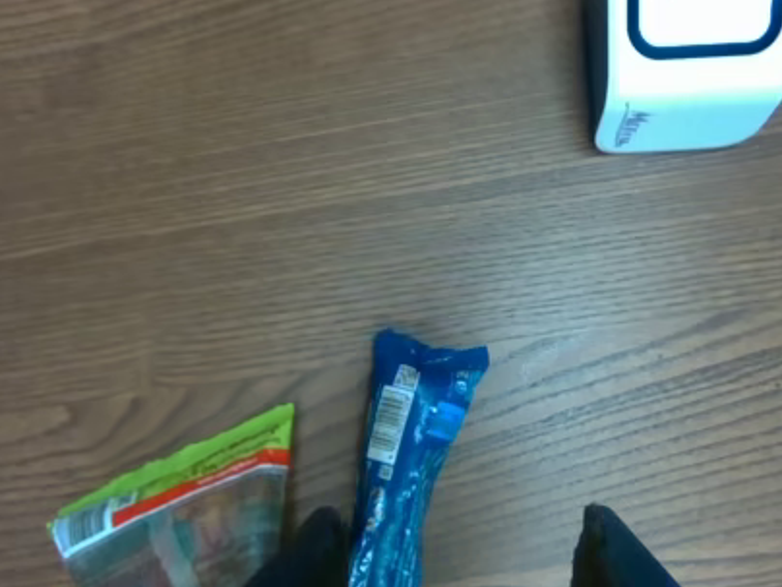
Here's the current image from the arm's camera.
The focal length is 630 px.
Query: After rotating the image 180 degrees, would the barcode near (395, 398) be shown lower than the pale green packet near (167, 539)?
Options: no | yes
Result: yes
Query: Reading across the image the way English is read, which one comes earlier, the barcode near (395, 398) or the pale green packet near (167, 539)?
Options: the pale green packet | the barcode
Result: the pale green packet
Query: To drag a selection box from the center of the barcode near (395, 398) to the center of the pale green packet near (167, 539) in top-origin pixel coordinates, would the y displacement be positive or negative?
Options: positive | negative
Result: positive
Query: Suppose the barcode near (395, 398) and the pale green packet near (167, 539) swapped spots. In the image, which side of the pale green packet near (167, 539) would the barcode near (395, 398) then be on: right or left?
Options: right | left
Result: left
